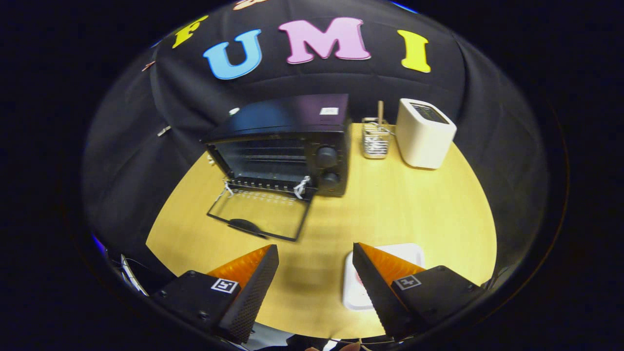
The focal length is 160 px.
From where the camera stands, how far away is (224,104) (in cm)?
66.5

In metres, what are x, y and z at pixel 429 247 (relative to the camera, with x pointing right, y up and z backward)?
(0.225, -0.151, -0.234)

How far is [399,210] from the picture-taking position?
30.9cm

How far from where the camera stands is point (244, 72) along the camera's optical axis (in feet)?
1.719

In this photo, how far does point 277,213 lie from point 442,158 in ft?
1.492

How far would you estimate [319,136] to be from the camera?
246mm

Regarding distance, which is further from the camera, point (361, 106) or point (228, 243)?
point (361, 106)

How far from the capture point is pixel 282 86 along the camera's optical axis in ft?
1.969

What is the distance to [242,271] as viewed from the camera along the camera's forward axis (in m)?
0.087

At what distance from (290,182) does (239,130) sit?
0.578 ft

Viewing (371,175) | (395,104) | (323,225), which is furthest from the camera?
(395,104)

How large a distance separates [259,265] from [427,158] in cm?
43.7

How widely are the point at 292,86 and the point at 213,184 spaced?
580 mm

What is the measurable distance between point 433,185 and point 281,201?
39.0cm

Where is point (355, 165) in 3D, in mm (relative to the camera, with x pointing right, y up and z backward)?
(107, 52, -428)

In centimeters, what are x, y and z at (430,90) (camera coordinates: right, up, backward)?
(56.0, 51.5, -49.8)

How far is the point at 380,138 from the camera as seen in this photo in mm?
432

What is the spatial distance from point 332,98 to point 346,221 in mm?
329

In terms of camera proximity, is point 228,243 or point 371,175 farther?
point 371,175

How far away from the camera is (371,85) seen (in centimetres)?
55.5

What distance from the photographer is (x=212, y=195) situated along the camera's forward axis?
434mm

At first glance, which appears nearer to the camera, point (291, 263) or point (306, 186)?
point (291, 263)

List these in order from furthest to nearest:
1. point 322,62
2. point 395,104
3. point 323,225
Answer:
point 395,104
point 322,62
point 323,225
